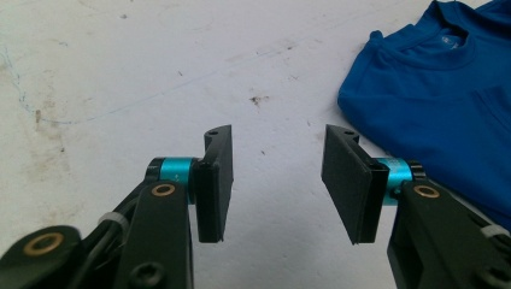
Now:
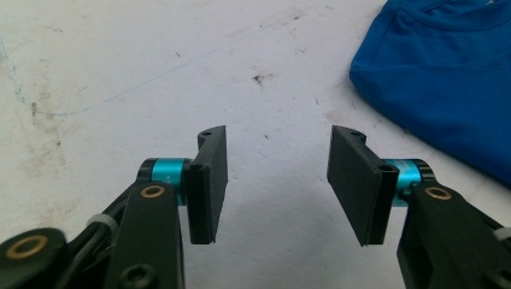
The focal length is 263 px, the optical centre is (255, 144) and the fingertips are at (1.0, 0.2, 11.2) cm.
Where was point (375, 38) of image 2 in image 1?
[359, 70]
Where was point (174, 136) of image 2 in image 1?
[176, 148]
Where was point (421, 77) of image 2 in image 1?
[399, 106]
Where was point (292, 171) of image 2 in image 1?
[286, 184]
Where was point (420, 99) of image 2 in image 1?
[398, 125]
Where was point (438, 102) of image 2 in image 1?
[414, 129]
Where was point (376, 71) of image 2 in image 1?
[361, 99]
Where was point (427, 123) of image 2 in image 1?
[405, 146]
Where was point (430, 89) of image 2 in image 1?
[407, 117]
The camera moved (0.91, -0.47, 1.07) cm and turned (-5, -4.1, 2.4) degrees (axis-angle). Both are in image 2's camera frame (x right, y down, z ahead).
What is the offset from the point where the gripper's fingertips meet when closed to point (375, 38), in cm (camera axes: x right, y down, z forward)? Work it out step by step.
Match in image 1: (359, 70)
Lens distortion: small
Without the rotation = (359, 70) rotated by (5, 4.1, -2.4) degrees = (381, 37)
Shift in x = 381 − 375 = 6 px, too small to triangulate
Depth ≈ 18.1 cm
Right of the camera = (x − centre x) × depth ÷ focal length = (375 − 255) × 18.1 ÷ 263 = 8.3 cm
Down from the camera = (y − centre y) × depth ÷ focal length = (38 − 144) × 18.1 ÷ 263 = -7.3 cm
Offset = (right, down, depth) − fingertips = (8.3, -7.3, 18.1) − (1.0, 0.2, 11.2) = (7.3, -7.5, 6.9) cm
If I closed now, would that point be between the fingertips? no
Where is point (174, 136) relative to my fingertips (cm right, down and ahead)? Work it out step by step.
Match in image 1: (176, 148)
Lens distortion: small
Without the rotation = (176, 148) rotated by (5, 4.1, -2.4) degrees = (196, 128)
Shift in x = 196 − 174 = 22 px
Pixels from centre = 196 − 255 = -59 px
Depth = (focal length × move right − pixels from centre × move ahead) ÷ shift = (263 × 0.91 − (-59) × 1.07) ÷ 22 = (239.33 − (-63.13)) ÷ 22 = 302.46 ÷ 22 = 13.7 cm
Right of the camera = (x − centre x) × depth ÷ focal length = (174 − 255) × 13.7 ÷ 263 = -4.2 cm
Down from the camera = (y − centre y) × depth ÷ focal length = (136 − 144) × 13.7 ÷ 263 = -0.4 cm
Offset = (right, down, depth) − fingertips = (-4.2, -0.4, 13.7) − (1.0, 0.2, 11.2) = (-5.2, -0.6, 2.5) cm
If I closed now, would that point be between the fingertips? no
